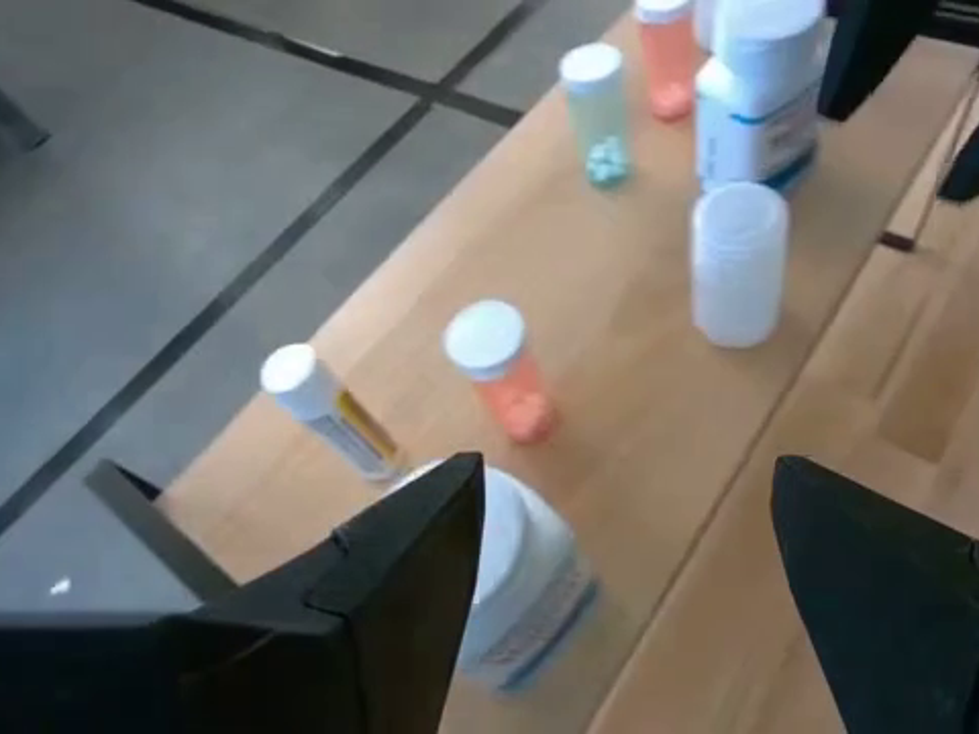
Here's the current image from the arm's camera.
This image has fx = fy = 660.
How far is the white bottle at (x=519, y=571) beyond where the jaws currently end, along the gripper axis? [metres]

It's 0.034 m.

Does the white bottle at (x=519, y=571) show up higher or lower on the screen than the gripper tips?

In the picture, the white bottle at (x=519, y=571) appears lower than the gripper tips.

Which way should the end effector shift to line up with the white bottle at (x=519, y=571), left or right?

From what I can see, left.

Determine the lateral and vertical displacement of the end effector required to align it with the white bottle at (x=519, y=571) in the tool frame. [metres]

Shift 0.025 m to the left and 0.042 m down.

